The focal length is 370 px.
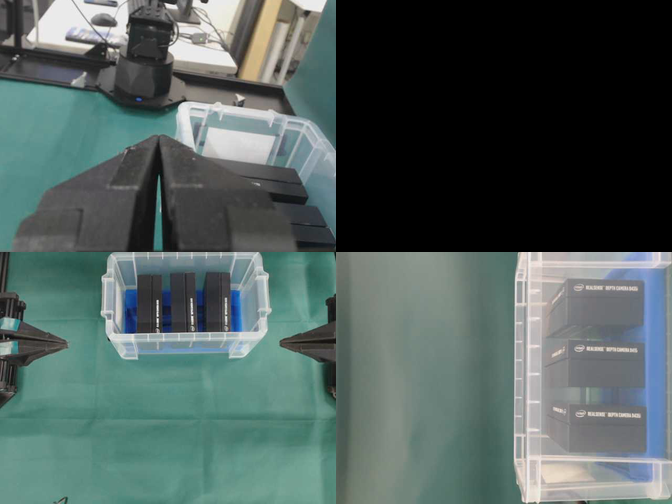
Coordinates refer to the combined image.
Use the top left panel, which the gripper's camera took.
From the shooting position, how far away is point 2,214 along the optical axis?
1.548 ft

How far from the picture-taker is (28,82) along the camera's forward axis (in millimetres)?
778

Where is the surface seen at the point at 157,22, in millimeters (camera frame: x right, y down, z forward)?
(-19, -181, 649)

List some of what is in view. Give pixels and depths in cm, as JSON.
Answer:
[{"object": "case", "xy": [188, 121], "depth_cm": 44.1}]

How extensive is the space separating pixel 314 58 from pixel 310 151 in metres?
0.36

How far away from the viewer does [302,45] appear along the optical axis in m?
2.81

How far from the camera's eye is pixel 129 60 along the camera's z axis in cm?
69.7

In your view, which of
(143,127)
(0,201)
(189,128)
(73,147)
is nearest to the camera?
(189,128)

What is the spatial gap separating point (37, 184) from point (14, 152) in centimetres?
8.4

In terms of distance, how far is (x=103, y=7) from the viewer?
1398 millimetres

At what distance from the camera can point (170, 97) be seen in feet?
2.49

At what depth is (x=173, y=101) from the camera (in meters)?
0.75

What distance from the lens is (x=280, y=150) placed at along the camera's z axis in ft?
1.63

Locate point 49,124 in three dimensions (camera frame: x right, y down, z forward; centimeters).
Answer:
(-21.3, -0.4, 66.3)

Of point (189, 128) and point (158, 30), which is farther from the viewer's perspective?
point (158, 30)

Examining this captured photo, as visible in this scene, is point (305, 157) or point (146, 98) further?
point (146, 98)

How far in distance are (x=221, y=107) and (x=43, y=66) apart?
0.54 meters

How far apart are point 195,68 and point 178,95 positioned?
0.38 metres
